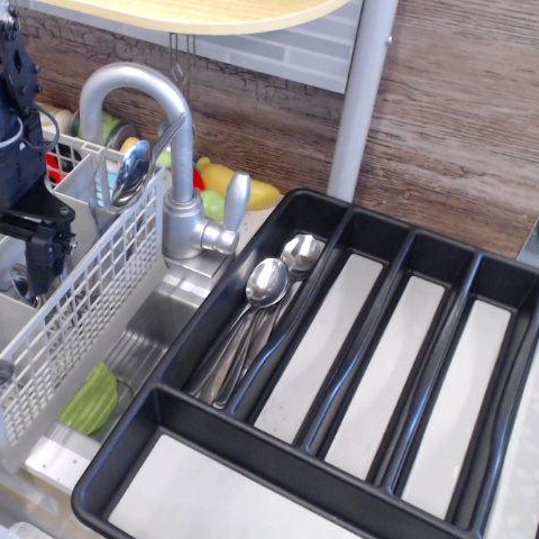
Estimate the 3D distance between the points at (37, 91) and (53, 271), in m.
0.118
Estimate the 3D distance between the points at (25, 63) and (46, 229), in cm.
9.7
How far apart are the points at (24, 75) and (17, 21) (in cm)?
3.0
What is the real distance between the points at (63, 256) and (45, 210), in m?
0.047
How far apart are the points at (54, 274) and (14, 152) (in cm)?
9.6
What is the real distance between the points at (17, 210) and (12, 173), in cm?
2.2
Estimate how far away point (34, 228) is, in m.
0.420
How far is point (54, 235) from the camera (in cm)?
41.4
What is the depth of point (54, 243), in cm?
41.6
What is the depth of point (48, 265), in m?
0.420
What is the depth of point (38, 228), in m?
0.412
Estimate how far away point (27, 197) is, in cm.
41.3
